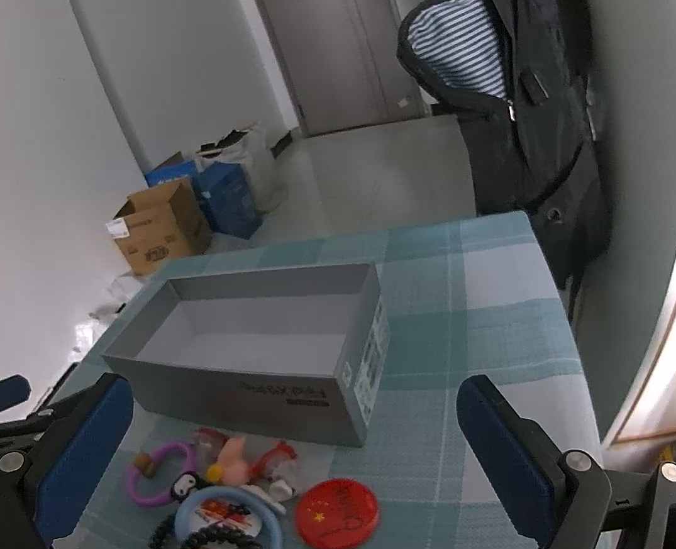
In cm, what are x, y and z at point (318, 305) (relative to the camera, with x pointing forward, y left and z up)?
(27.7, 1.4, -2.2)

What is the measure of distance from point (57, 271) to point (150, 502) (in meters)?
1.042

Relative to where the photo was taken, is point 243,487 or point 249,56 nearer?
point 243,487

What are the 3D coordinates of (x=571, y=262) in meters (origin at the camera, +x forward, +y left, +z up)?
(0.413, -0.286, 0.013)

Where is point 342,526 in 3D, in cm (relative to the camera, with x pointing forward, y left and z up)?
(15.9, -0.5, -12.2)

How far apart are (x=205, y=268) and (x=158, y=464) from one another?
0.861 feet

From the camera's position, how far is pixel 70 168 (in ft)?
3.160

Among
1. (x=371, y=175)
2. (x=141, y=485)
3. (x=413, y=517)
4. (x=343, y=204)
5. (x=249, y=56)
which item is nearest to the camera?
(x=413, y=517)

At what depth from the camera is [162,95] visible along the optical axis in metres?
1.372

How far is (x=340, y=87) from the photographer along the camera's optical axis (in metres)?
2.263

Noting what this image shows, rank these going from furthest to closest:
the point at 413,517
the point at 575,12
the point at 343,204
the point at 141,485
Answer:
the point at 343,204 → the point at 575,12 → the point at 141,485 → the point at 413,517

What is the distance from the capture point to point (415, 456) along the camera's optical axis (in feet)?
0.624

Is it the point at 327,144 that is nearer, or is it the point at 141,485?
the point at 141,485

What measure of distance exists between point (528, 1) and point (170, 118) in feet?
4.950

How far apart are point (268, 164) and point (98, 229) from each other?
0.783 m

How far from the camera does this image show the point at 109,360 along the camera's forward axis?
9.05 inches

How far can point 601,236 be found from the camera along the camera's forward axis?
0.381 meters

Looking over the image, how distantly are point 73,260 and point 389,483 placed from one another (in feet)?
3.816

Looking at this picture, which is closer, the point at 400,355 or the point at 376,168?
the point at 400,355

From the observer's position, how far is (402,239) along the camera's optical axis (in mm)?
377

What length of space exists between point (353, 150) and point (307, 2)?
1.019 meters

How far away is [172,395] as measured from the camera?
0.228 m

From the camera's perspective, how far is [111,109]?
1.098 m
